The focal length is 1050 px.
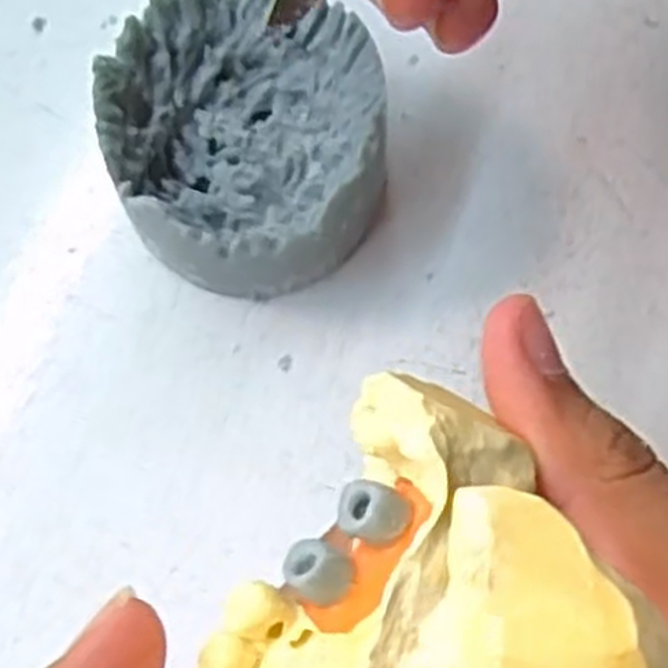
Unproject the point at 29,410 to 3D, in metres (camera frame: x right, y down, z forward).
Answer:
(-0.054, 0.014, 0.189)

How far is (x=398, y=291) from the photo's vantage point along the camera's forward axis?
0.197 meters

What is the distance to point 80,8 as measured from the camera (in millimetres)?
217

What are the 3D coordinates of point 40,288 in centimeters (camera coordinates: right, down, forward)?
(-5.4, -0.8, 19.8)

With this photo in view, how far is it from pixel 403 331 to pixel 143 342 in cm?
4.8

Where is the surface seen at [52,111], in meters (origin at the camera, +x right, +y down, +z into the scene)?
(-0.055, -0.044, 0.211)

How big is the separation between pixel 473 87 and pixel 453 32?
0.079 meters

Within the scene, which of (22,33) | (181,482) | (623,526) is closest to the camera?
(623,526)

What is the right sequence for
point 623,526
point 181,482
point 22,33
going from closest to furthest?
point 623,526 < point 181,482 < point 22,33

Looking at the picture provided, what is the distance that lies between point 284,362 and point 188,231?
0.097ft

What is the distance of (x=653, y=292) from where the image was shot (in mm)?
195

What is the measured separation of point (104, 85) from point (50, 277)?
3.9 cm

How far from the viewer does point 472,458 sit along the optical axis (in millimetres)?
125

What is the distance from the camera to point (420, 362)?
193 mm

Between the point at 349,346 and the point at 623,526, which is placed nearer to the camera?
the point at 623,526

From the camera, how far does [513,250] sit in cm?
20.0

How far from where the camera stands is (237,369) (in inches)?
7.63

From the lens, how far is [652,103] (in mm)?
209

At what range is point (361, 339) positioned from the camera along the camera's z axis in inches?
7.68

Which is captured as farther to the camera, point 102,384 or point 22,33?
point 22,33

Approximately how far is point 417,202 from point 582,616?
13.4 centimetres
